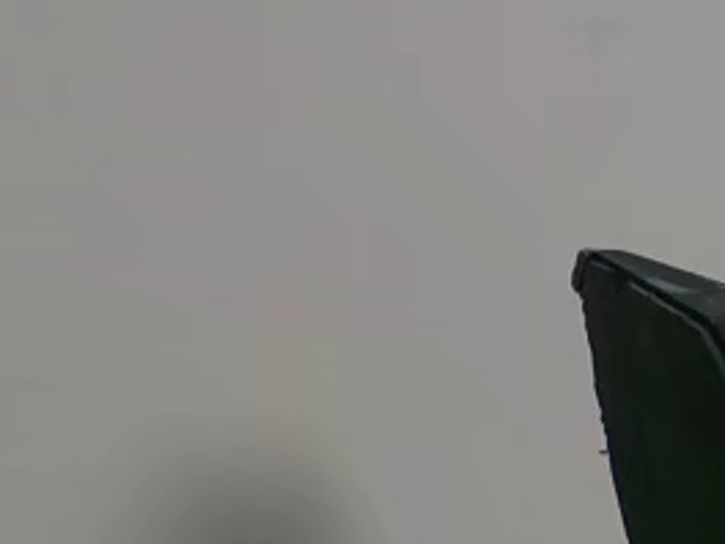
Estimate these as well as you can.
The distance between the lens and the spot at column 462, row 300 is 21.9 centimetres.
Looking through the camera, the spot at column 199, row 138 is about 24.3 centimetres away.
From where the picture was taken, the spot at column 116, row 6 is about 27.6 centimetres away.
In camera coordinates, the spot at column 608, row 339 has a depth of 12.4 centimetres.
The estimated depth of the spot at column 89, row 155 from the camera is 23.3 centimetres.
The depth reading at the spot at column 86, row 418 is 18.5 centimetres.
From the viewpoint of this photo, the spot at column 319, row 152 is 24.5 centimetres away.
